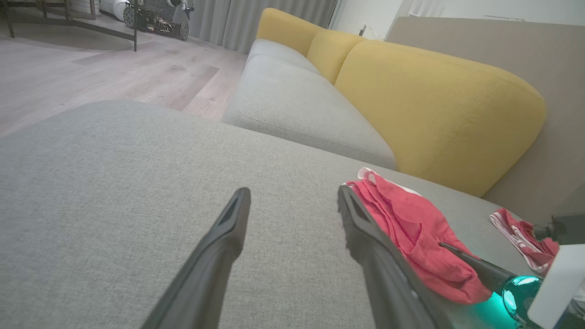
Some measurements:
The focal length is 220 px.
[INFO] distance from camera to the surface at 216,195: 25.1 cm
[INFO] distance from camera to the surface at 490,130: 60.4 cm
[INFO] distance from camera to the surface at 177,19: 263.9 cm
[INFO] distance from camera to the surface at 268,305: 17.9 cm
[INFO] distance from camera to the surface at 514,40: 79.5 cm
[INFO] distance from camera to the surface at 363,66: 121.0 cm
